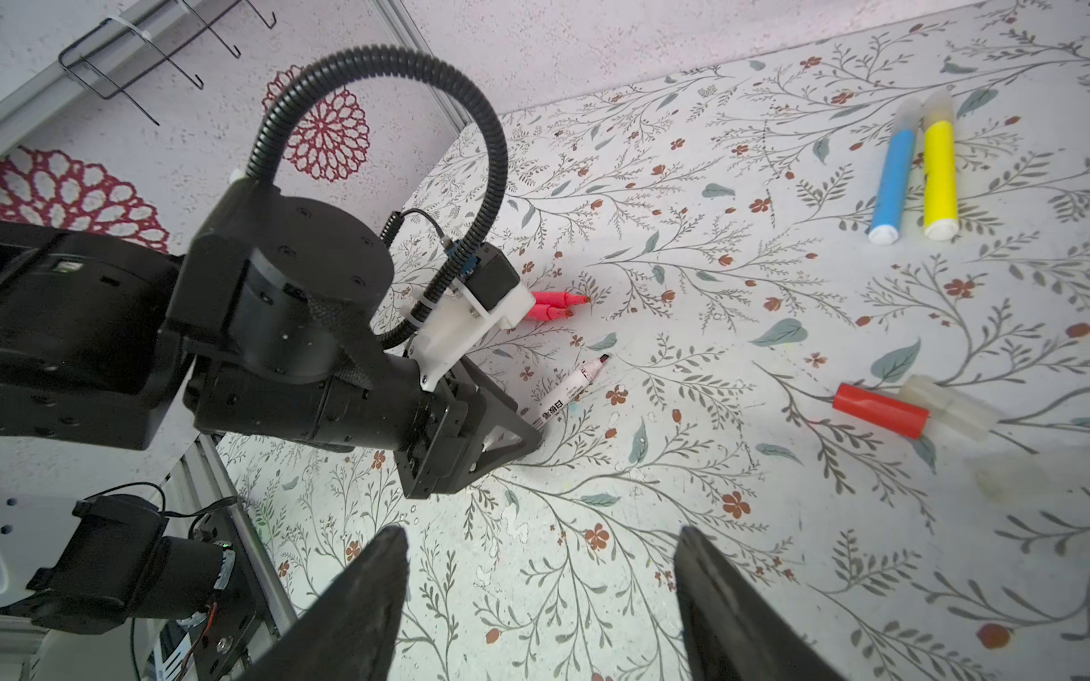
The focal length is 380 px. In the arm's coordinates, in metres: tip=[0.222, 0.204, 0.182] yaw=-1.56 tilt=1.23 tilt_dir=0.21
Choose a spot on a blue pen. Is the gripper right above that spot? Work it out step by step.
Blue pen: at (893, 183)
Going straight down, the gripper lands at: (688, 619)
Error right in the image ≈ 0.205 m
Error up in the image ≈ 0.226 m
Image right, in the arm's axes = (cos(yaw), sin(yaw)) = (cos(-1.56), sin(-1.56)) = (0.011, -1.000)
Image up, in the arm's axes = (-sin(yaw), cos(yaw)) = (1.000, 0.011)
Move = error right × image right + error up × image up = 0.205 × (0.011, -1.000) + 0.226 × (1.000, 0.011) = (0.228, -0.203) m
Target = tip + move = (0.222, 0.204) + (0.228, -0.203) = (0.450, 0.001) m
Distance to move = √(0.228² + (-0.203)²) = 0.305 m
Lined up (within 0.02 m)? 0.305 ≥ 0.02, so no
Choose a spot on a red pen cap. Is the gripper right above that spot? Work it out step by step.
Red pen cap: at (879, 410)
Going straight down, the gripper lands at: (688, 619)
Error right in the image ≈ 0.125 m
Error up in the image ≈ 0.079 m
Image right, in the arm's axes = (cos(yaw), sin(yaw)) = (cos(-1.56), sin(-1.56)) = (0.011, -1.000)
Image up, in the arm's axes = (-sin(yaw), cos(yaw)) = (1.000, 0.011)
Move = error right × image right + error up × image up = 0.125 × (0.011, -1.000) + 0.079 × (1.000, 0.011) = (0.080, -0.124) m
Target = tip + move = (0.222, 0.204) + (0.080, -0.124) = (0.302, 0.080) m
Distance to move = √(0.080² + (-0.124)²) = 0.148 m
Lined up (within 0.02 m)? 0.148 ≥ 0.02, so no
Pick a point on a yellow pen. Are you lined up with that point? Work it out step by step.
Yellow pen: at (938, 171)
Going straight down, the gripper lands at: (688, 619)
Error right in the image ≈ 0.228 m
Error up in the image ≈ 0.221 m
Image right, in the arm's axes = (cos(yaw), sin(yaw)) = (cos(-1.56), sin(-1.56)) = (0.011, -1.000)
Image up, in the arm's axes = (-sin(yaw), cos(yaw)) = (1.000, 0.011)
Move = error right × image right + error up × image up = 0.228 × (0.011, -1.000) + 0.221 × (1.000, 0.011) = (0.224, -0.226) m
Target = tip + move = (0.222, 0.204) + (0.224, -0.226) = (0.446, -0.022) m
Distance to move = √(0.224² + (-0.226)²) = 0.318 m
Lined up (within 0.02 m)? 0.318 ≥ 0.02, so no
